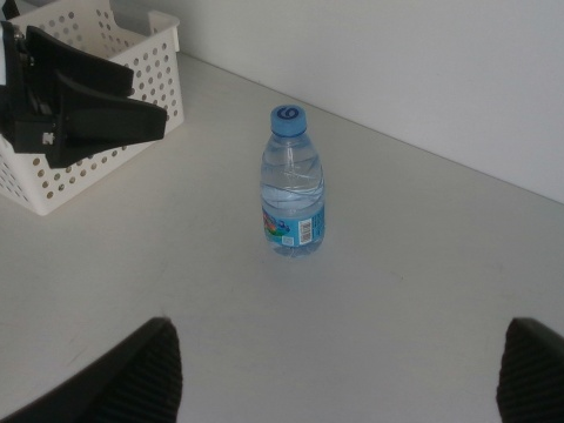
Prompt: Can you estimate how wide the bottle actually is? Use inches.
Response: approx. 2.3 in

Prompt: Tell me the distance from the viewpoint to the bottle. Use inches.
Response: approx. 19.0 in

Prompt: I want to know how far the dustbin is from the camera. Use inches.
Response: approx. 26.4 in

